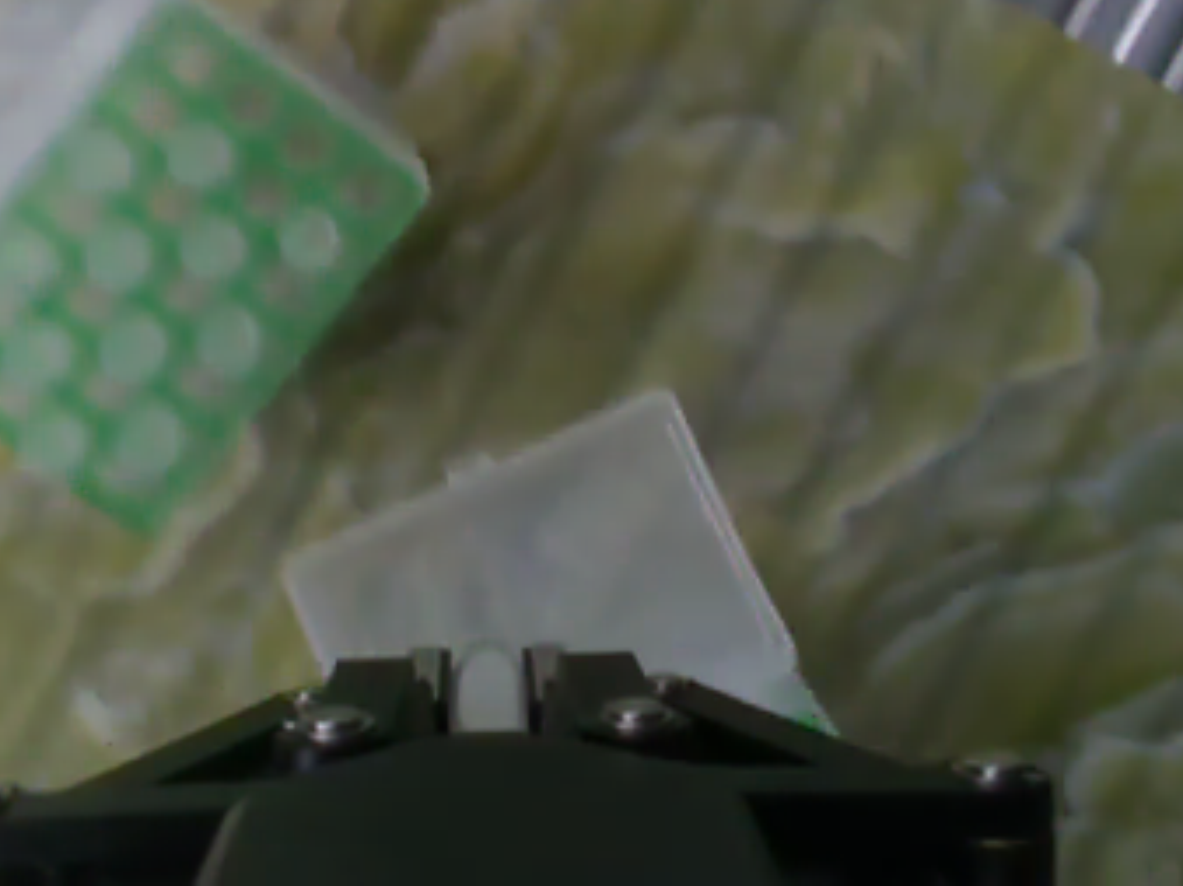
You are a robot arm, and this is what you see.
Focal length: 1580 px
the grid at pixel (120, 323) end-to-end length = 122 millimeters
